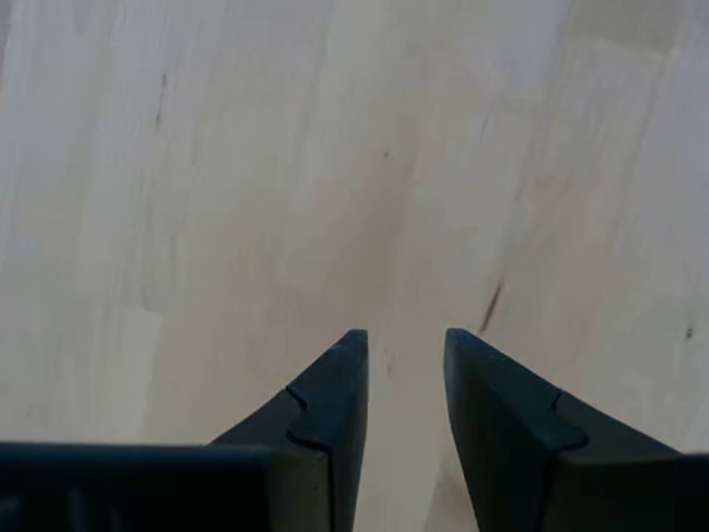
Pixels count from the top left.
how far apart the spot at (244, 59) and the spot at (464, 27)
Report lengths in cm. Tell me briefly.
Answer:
The direct distance between the spot at (244, 59) and the spot at (464, 27) works out to 9.6cm.
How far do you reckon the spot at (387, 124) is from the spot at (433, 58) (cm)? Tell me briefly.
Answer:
Between the spot at (387, 124) and the spot at (433, 58), the distance is 3.4cm.
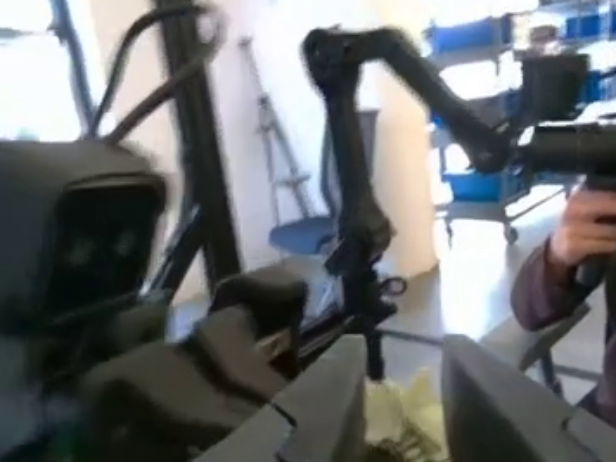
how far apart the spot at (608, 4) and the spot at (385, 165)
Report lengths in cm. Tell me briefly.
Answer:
The direct distance between the spot at (608, 4) and the spot at (385, 165) works out to 177.8cm.
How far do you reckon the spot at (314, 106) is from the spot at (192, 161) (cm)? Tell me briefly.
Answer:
Between the spot at (314, 106) and the spot at (192, 161), the distance is 324.1cm.
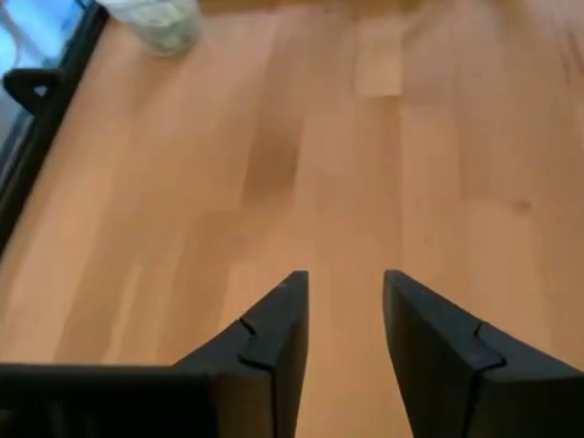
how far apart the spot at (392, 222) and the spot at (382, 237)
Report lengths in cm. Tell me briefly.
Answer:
The direct distance between the spot at (392, 222) and the spot at (382, 237) works out to 1.6cm.
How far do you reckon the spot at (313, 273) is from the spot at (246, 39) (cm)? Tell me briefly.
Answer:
Between the spot at (313, 273) and the spot at (246, 39), the distance is 29.7cm.
